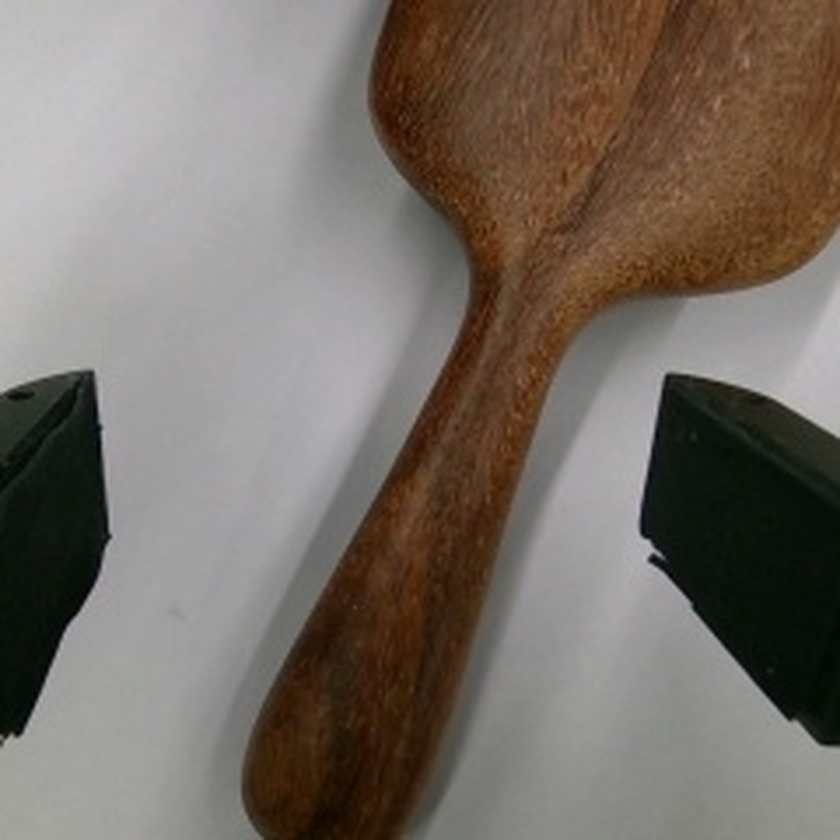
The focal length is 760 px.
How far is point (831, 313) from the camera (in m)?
0.148
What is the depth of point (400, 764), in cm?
12.3
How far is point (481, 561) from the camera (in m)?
0.125
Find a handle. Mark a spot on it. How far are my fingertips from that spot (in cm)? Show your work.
Where the fingertips would meet: pixel (397, 434), depth ≈ 11.2 cm
Handle: pixel (358, 708), depth ≈ 12.2 cm
Forward = object depth - fingertip depth = 12.2 - 11.2 = 1.0 cm
Right of the fingertips ≈ -0.5 cm
Down from the fingertips ≈ 4.4 cm
Distance = √(forward² + right² + down²) = √(1.0² + (-0.5)² + 4.4²) = 4.5 cm
